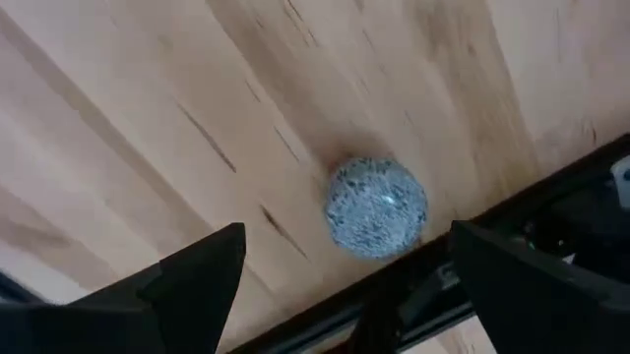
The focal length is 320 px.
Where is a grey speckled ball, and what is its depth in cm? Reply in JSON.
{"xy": [375, 208], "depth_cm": 18.5}
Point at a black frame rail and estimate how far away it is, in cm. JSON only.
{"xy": [413, 285], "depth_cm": 23.4}
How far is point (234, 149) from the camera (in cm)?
20.4
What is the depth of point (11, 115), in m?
0.182
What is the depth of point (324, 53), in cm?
18.5
